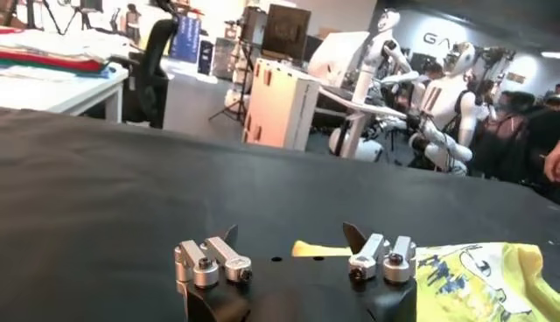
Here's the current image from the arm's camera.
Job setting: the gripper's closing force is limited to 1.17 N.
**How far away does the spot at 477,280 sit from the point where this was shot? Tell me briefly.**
Somewhere near 266 mm.

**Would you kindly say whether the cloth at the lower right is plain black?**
No, the cloth at the lower right is yellow with a printed design.

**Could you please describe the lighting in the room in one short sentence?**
The room is lit brightly, with the left of the background looking washed out.

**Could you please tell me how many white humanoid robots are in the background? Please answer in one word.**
Two

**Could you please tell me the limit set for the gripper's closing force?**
1.17 N

